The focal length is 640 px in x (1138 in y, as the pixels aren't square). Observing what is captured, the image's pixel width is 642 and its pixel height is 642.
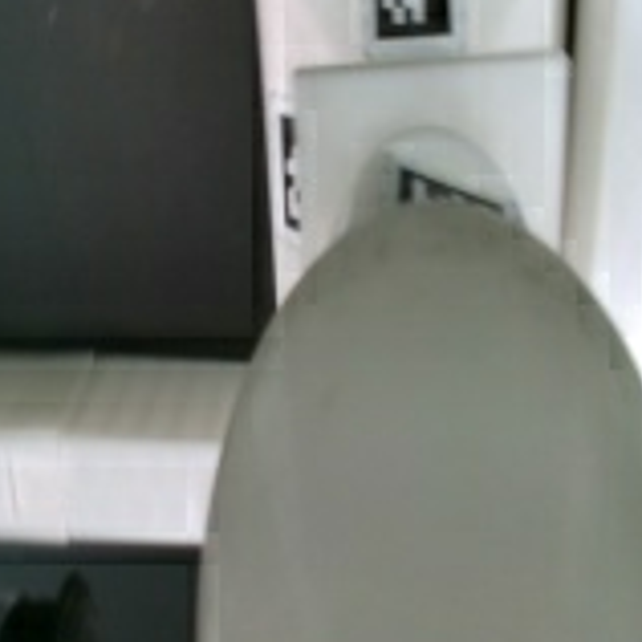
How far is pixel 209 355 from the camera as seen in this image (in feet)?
0.728

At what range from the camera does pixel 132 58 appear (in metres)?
0.199

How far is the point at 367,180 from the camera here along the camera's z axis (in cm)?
14.0

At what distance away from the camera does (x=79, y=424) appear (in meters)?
0.203

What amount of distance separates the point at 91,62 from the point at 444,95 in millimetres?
117

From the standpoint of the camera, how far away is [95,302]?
0.720 ft

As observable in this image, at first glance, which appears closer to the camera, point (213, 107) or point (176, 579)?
point (213, 107)

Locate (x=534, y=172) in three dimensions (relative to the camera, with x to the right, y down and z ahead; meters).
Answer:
(0.047, -0.018, 0.139)

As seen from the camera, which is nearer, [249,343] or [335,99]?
[335,99]

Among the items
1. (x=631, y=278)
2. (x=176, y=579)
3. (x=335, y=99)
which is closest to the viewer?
(x=335, y=99)

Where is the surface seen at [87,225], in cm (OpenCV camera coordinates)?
(-7.6, -1.8, 21.3)

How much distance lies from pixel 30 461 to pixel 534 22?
0.166 m

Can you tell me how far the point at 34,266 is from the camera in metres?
0.217

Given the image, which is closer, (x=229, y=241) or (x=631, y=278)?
(x=631, y=278)

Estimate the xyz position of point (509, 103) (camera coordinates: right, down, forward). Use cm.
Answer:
(4.1, -2.6, 13.6)

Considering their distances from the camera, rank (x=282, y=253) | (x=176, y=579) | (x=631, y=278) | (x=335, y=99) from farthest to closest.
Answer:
1. (x=176, y=579)
2. (x=282, y=253)
3. (x=631, y=278)
4. (x=335, y=99)

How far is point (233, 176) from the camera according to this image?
0.206 meters

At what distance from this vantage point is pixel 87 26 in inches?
7.76

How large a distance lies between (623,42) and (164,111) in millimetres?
134

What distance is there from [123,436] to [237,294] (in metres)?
0.043

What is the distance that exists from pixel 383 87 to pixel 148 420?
10.6 centimetres

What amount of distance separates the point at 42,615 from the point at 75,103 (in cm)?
13.9

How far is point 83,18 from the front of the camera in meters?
0.196
